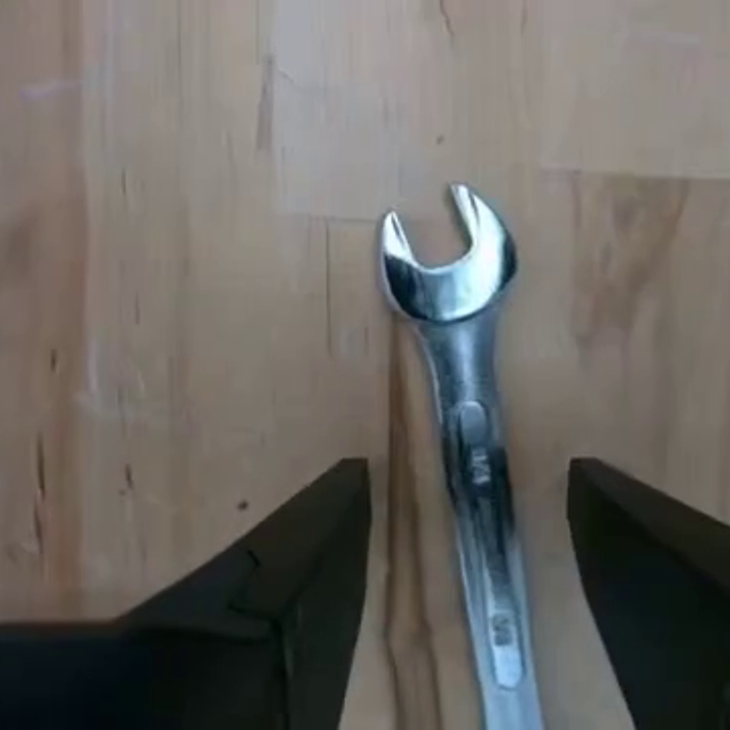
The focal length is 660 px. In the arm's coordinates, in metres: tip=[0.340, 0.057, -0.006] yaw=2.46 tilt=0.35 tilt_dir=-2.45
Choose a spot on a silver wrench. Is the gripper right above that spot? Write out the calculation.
Silver wrench: pixel (445, 297)
Where the gripper would land: (474, 479)
Gap right in the picture ≈ -0.006 m
Gap up in the picture ≈ 0.030 m
Picture right, in the arm's axes = (cos(yaw), sin(yaw)) = (cos(2.46), sin(2.46)) = (-0.777, 0.630)
Picture up, in the arm's axes = (-sin(yaw), cos(yaw)) = (-0.630, -0.777)
Move = gap right · picture right + gap up · picture up = -0.006 · (-0.777, 0.630) + 0.030 · (-0.630, -0.777) = (-0.014, -0.027) m
New position = tip + move = (0.340, 0.057) + (-0.014, -0.027) = (0.326, 0.030) m
Length of the move = √((-0.014)² + (-0.027)²) = 0.030 m
Lined up (within 0.02 m)? 0.030 ≥ 0.02, so no
